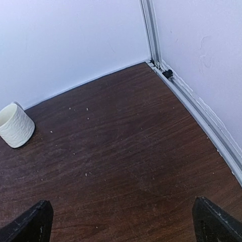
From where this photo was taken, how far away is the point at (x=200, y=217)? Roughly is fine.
About 8 cm
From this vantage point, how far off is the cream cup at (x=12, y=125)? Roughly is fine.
About 37 cm
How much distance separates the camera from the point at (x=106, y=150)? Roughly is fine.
About 34 cm
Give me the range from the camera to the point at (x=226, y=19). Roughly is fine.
About 21 cm
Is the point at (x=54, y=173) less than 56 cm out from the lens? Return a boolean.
True
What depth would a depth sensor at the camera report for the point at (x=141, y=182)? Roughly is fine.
About 28 cm
